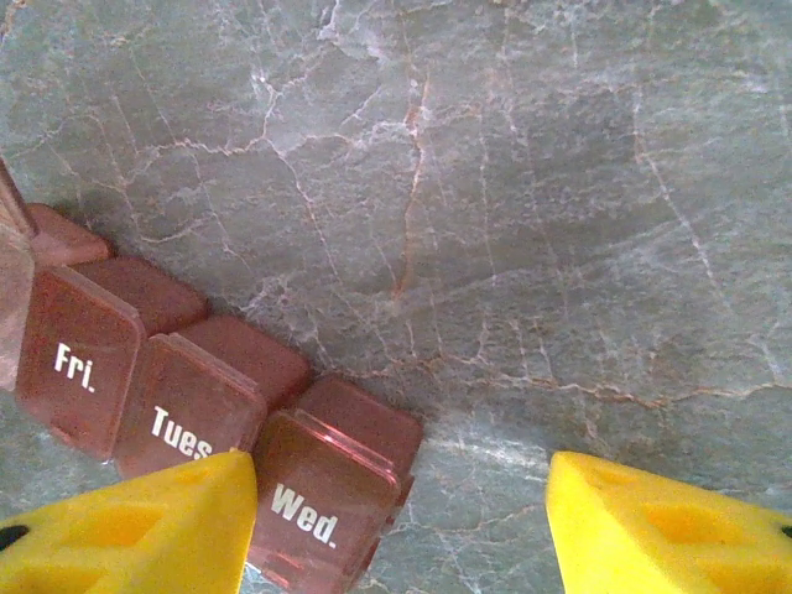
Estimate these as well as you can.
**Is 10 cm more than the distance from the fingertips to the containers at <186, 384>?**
Yes

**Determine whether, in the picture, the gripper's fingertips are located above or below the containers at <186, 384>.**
Below

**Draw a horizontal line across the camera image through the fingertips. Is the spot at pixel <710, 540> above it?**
No

